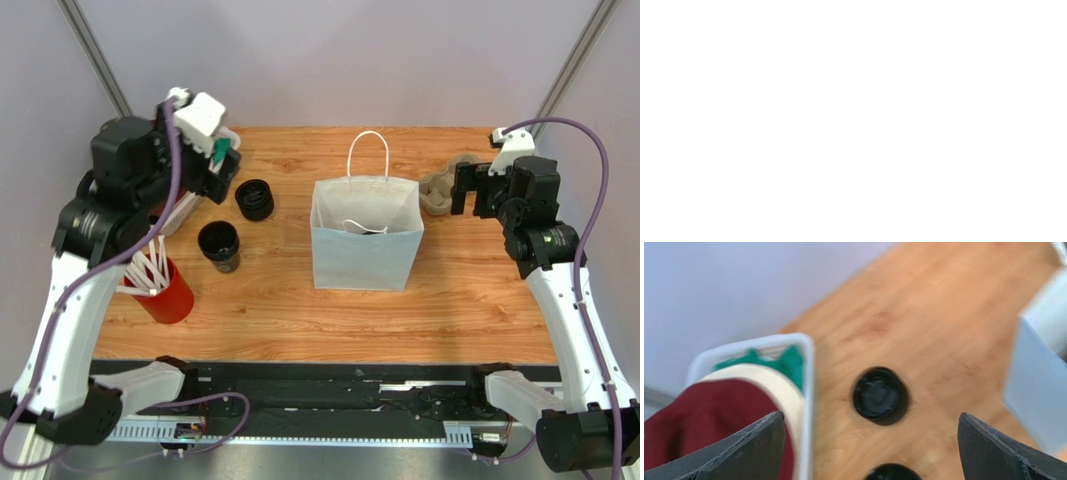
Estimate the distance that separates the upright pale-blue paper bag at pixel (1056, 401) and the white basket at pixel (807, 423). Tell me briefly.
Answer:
That's roughly 352 mm.
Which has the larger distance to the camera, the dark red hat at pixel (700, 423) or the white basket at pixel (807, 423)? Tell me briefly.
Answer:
the white basket
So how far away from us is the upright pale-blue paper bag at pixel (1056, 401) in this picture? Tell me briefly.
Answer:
Approximately 317 mm.
